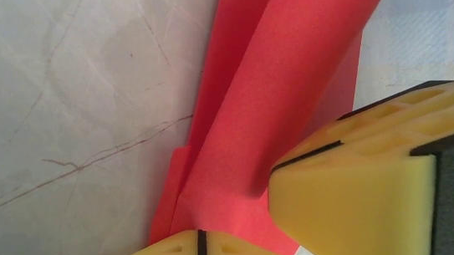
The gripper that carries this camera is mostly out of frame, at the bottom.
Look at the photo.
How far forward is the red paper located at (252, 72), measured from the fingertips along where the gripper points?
~27mm
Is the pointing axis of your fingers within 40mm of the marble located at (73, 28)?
no
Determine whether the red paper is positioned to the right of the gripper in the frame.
yes
